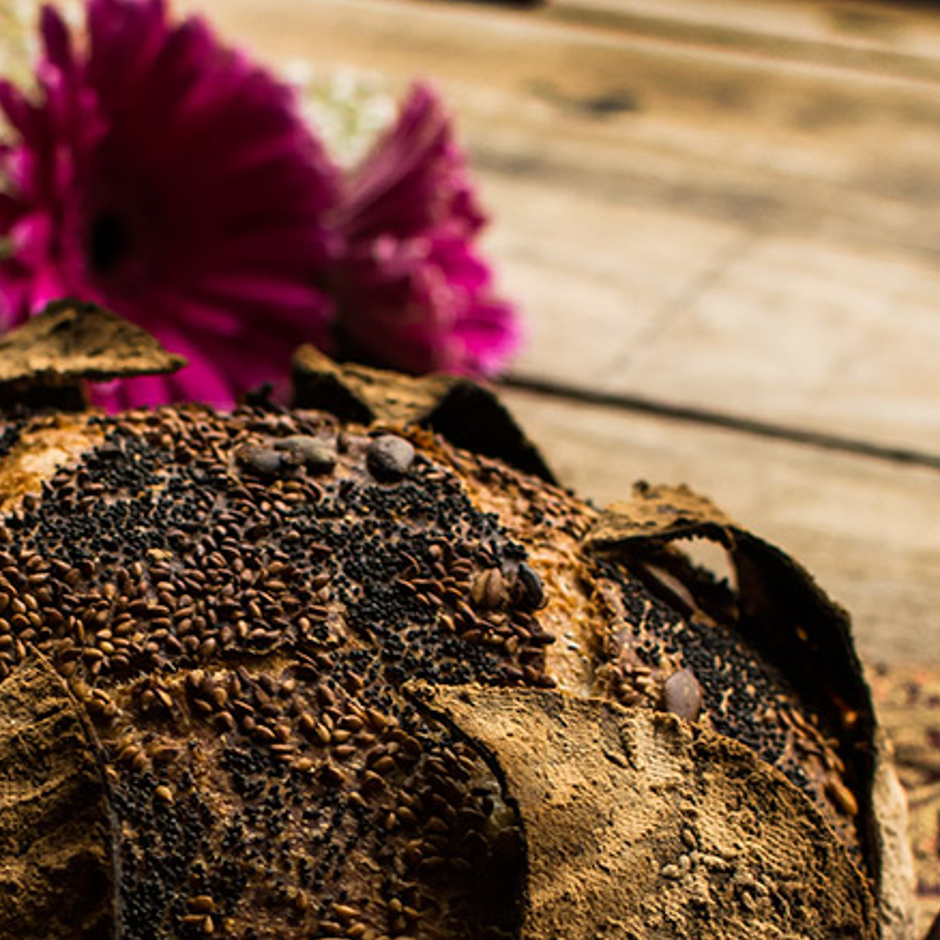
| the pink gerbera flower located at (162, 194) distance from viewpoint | 773 millimeters |
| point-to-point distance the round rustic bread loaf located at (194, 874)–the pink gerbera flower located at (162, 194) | 275 millimeters |
